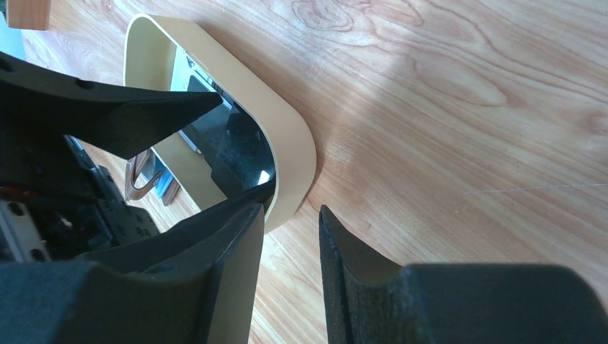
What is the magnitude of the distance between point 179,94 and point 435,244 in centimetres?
17.3

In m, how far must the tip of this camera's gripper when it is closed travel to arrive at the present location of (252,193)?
0.04

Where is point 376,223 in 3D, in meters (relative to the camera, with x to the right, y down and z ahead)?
(0.046, 0.032, 0.186)

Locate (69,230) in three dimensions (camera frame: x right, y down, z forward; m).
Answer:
(-0.108, 0.028, 0.142)

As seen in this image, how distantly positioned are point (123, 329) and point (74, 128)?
15.6 centimetres

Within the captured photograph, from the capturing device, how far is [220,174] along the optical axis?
0.820 feet

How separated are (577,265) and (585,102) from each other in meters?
0.07

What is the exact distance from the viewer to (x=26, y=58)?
643 mm

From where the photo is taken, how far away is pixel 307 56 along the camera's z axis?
0.623 feet

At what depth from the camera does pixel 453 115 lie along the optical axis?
0.14m

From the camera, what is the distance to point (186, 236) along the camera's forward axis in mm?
140

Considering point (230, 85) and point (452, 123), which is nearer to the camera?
point (452, 123)

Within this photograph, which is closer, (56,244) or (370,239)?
(56,244)

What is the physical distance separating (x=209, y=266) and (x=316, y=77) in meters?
0.14

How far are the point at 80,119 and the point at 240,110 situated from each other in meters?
0.09

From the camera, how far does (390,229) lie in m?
0.18

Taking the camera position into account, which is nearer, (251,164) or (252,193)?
(252,193)

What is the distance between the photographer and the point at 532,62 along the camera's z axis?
121mm

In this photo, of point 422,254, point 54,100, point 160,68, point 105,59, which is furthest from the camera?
point 105,59

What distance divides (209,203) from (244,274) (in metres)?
0.16

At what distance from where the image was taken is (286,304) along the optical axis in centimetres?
26.5

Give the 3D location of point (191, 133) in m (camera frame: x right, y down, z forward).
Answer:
(-0.094, -0.031, 0.264)

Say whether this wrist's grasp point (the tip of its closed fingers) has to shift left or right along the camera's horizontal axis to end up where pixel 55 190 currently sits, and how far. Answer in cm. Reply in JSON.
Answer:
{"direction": "left", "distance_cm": 9.7}

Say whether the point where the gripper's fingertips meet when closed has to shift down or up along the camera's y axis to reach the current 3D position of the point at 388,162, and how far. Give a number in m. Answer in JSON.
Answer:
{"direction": "up", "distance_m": 0.024}

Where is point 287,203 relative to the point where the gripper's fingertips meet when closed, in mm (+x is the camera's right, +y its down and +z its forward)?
(-2, 1, 40)

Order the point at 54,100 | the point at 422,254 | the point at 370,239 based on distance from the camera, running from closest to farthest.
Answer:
the point at 54,100 → the point at 422,254 → the point at 370,239

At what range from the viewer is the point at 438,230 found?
16.3cm
